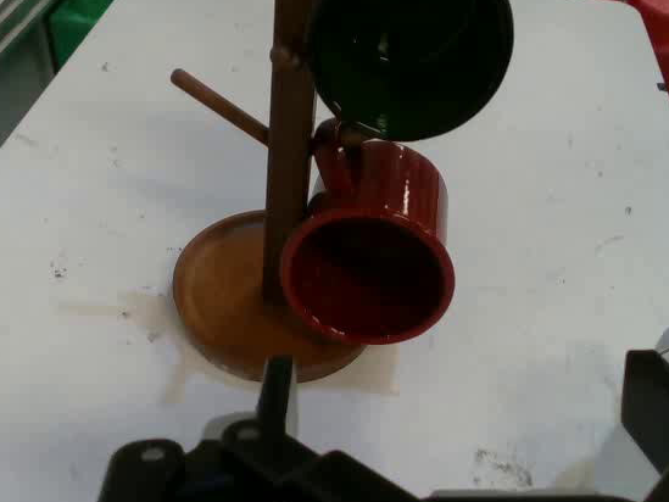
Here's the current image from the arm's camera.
Q: In this photo, does the white counter at (566, 199) lie less than 0.3 m from the point the shot was taken from? Answer yes or no.
A: no
Q: how far away is the dark green mug at (410, 43) from the camera in this shot
Round it.
A: 0.39 m
Q: Which is nearer to us in this shot, the red mug at (373, 254) or the bare peg at (219, 105)?
A: the bare peg
Q: distance from camera to the brown wooden mug tree at (289, 162)? Round it.
A: 0.40 m
